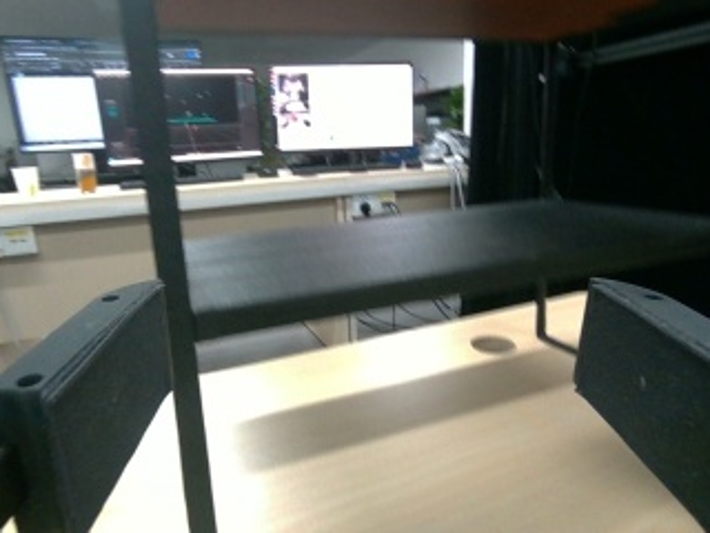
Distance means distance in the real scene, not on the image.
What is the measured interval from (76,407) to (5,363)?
1.558m

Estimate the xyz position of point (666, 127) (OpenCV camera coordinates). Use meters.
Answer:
(0.688, -0.306, 1.090)

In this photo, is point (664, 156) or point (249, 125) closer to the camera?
point (664, 156)

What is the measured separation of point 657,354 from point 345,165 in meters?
1.791

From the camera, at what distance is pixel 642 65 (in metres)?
1.114

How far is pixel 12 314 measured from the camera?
127.0cm

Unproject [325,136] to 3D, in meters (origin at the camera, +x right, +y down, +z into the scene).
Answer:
(-0.118, -0.507, 1.887)

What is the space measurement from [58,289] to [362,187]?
93.5cm

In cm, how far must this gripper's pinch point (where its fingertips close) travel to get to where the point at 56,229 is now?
141.0

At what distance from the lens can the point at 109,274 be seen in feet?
4.396

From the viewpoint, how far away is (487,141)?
4.636 feet

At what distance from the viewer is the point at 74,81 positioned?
11.900 feet

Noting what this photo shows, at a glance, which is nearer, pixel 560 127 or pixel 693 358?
pixel 693 358

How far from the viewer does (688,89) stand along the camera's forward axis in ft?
3.415

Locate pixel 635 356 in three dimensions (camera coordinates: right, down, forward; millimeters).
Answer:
(50, 16, 88)

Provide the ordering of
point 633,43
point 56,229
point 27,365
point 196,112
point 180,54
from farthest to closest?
point 180,54 > point 196,112 > point 56,229 > point 633,43 > point 27,365

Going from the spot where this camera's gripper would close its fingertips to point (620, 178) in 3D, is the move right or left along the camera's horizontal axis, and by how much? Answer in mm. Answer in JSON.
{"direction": "right", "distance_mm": 640}

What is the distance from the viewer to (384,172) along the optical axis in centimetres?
166.4

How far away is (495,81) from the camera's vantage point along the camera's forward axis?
1.352 m

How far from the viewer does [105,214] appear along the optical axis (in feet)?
4.205

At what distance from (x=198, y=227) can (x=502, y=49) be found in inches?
38.77

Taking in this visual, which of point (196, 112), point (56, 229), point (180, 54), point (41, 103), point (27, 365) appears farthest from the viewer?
point (180, 54)

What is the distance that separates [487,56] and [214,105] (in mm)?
946

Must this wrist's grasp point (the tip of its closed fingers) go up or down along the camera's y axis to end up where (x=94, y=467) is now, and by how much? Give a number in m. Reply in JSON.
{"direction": "down", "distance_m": 0.022}

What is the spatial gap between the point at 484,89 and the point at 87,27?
16.278 ft

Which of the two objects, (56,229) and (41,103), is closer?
(56,229)

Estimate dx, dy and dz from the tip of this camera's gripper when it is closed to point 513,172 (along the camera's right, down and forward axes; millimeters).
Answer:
(439, -272, 1258)
